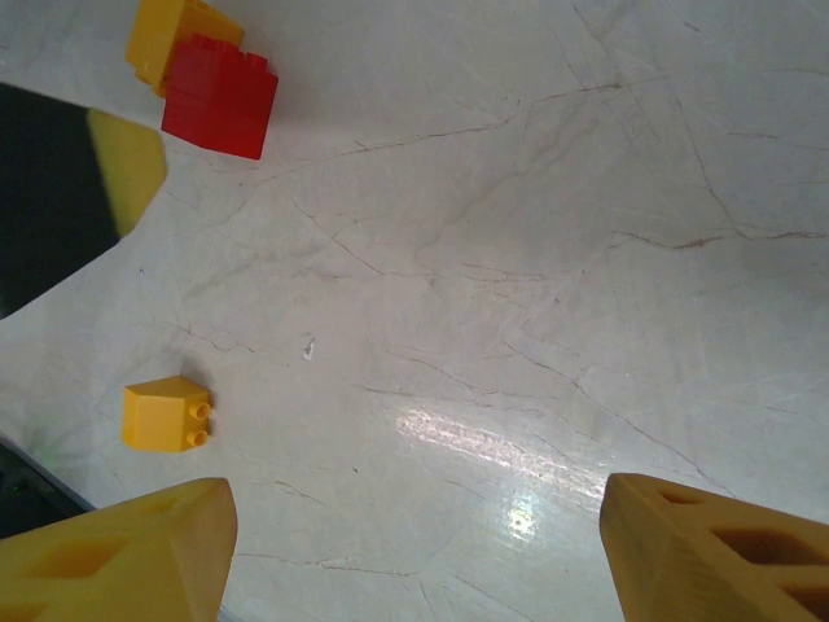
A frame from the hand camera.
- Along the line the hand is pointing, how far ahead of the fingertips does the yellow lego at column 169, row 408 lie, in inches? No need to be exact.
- 6 in.
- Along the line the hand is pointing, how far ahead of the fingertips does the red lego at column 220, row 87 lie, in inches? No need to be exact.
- 6 in.
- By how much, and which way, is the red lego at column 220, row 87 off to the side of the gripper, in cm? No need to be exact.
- Left by 8 cm.
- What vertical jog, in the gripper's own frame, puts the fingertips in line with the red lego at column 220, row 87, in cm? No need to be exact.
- Up by 6 cm.
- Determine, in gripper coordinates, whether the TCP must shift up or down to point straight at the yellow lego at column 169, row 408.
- Down.
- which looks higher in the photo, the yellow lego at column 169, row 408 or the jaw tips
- The yellow lego at column 169, row 408.
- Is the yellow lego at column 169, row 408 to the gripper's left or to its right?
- Left.
